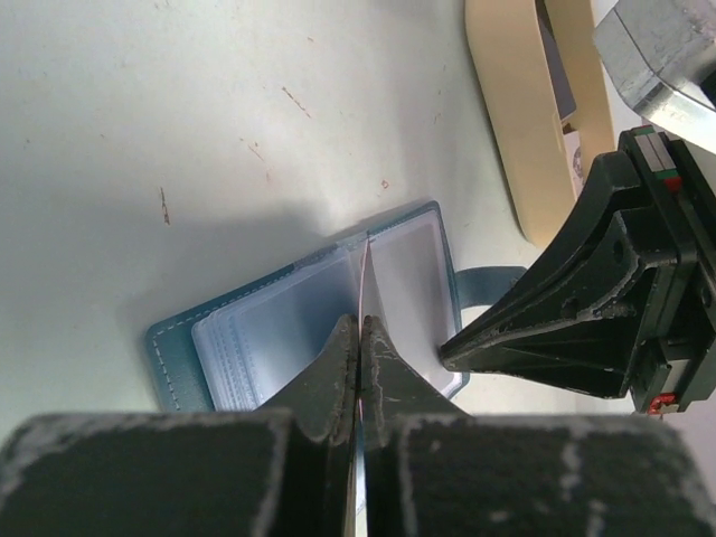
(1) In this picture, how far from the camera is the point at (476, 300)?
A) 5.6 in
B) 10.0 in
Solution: B)
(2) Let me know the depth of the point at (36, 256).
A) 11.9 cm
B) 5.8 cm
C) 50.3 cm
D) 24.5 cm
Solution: A)
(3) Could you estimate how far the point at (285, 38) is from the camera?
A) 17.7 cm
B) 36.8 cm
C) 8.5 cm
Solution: A)
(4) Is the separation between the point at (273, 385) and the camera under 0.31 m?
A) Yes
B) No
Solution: A)
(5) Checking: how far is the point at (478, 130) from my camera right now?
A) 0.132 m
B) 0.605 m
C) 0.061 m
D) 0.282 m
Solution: D)
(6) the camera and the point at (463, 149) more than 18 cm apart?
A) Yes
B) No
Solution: A)
